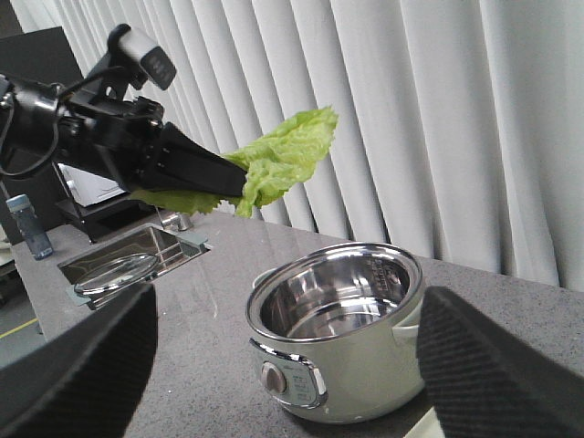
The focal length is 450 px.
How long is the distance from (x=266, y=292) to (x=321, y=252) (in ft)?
0.35

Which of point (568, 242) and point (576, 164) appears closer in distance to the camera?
point (576, 164)

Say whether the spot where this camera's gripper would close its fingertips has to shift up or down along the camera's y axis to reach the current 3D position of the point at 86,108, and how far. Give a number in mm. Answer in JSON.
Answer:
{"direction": "up", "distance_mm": 104}

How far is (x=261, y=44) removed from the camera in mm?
1059

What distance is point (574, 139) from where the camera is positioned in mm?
602

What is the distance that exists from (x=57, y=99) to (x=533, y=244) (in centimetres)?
65.8

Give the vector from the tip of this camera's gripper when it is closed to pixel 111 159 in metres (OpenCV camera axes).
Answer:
(-0.127, -0.064, 0.203)

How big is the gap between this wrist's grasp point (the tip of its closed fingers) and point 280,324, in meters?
0.55

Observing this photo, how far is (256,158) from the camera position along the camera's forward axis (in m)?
0.36

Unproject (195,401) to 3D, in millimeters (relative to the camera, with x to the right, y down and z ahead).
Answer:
(-141, 290, 679)

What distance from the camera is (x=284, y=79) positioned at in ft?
3.36

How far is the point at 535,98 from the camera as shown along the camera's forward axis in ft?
2.02

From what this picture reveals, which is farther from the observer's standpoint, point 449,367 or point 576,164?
point 576,164

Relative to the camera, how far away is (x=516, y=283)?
72.8 centimetres

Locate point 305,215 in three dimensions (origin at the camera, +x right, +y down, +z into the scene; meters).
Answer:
(0.039, 0.025, 1.202)

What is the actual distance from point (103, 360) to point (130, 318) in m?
0.01

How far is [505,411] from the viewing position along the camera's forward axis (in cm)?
7.8

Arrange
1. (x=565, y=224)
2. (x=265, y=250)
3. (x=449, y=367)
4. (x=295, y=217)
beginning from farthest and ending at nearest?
(x=295, y=217) > (x=265, y=250) > (x=565, y=224) > (x=449, y=367)

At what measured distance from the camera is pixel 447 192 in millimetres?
769

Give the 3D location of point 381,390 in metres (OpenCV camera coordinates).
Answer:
(0.103, 0.207, 0.513)

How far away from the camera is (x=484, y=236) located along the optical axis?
758 millimetres

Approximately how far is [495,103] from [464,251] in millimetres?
276

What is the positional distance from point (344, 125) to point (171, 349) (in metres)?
0.55

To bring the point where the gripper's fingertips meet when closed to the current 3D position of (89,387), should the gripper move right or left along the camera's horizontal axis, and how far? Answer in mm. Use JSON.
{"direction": "left", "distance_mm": 36}

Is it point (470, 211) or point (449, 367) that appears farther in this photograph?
point (470, 211)

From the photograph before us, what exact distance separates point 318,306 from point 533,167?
0.37 metres

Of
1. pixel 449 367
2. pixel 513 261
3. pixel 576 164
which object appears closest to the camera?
pixel 449 367
